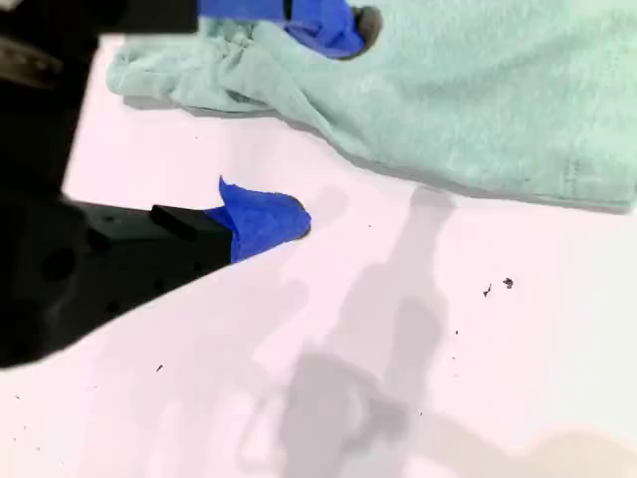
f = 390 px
**Question:** I want the one farther from the camera, the surface at (310, 329) or the tshirt @ (478, 100).
**Answer:** The surface at (310, 329) is further.

**Question:** Estimate how far the surface at (175, 358) lies from the tshirt @ (478, 100) in the physical scene. [cm] No need to be exact.
**Answer:** It's about 19 centimetres.

**Question:** Find the real distance, not the image one, between the surface at (310, 329) and the surface at (443, 234). [cm] No need to be exact.
**Answer:** About 7 centimetres, straight-line.

**Question:** how far away is the surface at (443, 234) from the camera in this shot
[cm] No need to be exact.
**Answer:** The depth is 14 centimetres.

**Question:** Please determine how far apart the surface at (503, 435) and the surface at (407, 276) are. [cm] No need to be exact.
**Answer:** Looks like 6 centimetres.

**Question:** Which is the more distant of the surface at (175, 358) and the surface at (407, 276)?
**Answer:** The surface at (175, 358).

**Question:** I need to know if the surface at (503, 435) is closer than 8 centimetres to the camera. True or false?
**Answer:** False.

